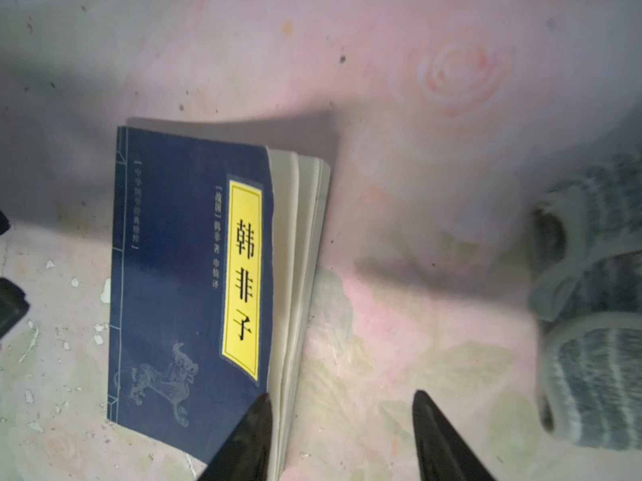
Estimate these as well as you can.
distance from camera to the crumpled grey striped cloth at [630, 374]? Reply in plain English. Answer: About 0.110 m from the camera.
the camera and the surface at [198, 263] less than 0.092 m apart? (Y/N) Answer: N.
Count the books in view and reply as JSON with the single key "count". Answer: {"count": 1}
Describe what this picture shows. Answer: A dark blue paperback with Chinese writing on its cover lies on a worn, pale floral-patterned surface, with a grey striped fabric item at the right and dark gripper tips at the edges.
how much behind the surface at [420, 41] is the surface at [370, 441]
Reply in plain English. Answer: 0.029 m, approximately.
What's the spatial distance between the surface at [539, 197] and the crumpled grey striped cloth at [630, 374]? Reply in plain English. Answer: I'd say 0.080 m.
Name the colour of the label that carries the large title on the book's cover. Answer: Yellow
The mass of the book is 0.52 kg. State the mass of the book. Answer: 0.52 kg
